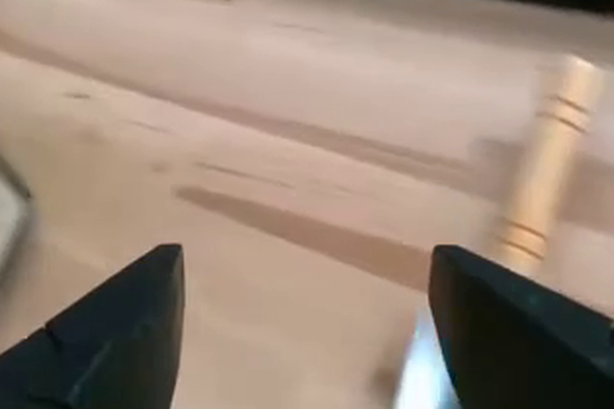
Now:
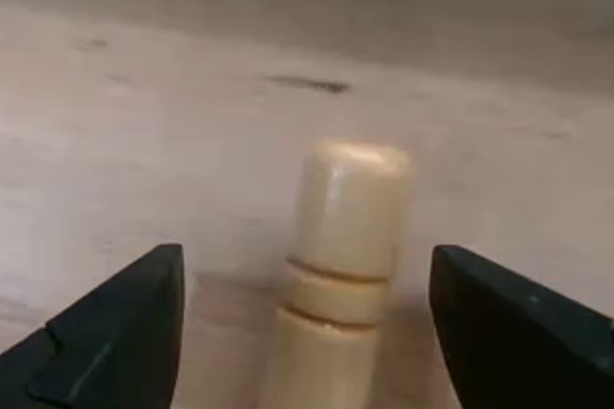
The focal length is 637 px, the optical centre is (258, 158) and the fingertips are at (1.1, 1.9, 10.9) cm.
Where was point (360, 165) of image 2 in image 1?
[584, 67]
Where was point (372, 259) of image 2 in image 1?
[590, 108]
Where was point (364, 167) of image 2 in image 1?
[586, 68]
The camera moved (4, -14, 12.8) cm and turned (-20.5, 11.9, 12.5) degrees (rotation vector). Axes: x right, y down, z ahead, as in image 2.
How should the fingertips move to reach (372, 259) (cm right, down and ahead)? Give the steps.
Same point in image 1: (590, 108)
Lens distortion: small
Without the rotation = (590, 108) rotated by (20.5, -11.9, -12.5) degrees = (419, -185)
Disparity in y = -185 - 259 = -444 px
Pixels from centre = -185 - 158 = -343 px
Depth = (focal length * move down - pixels from centre * move ahead) / disparity = (637 * (-14) - (-343) * 12.8) / (-444) = (-8918 - (-4390.4)) / (-444) = -4527.6 / (-444) = 10.2 cm
Right of the camera = (x - centre x) * depth / focal length = (372 - 258) * 10.2 / 637 = 1.8 cm
Down from the camera = (y - centre y) * depth / focal length = (259 - 158) * 10.2 / 637 = 1.6 cm
From the fingertips = (right, down, depth) - fingertips = (1.8, 1.6, 10.2) - (1.1, 1.9, 10.9) = (0.7, -0.3, -0.7) cm
Would the fingertips close on that exact spot? yes
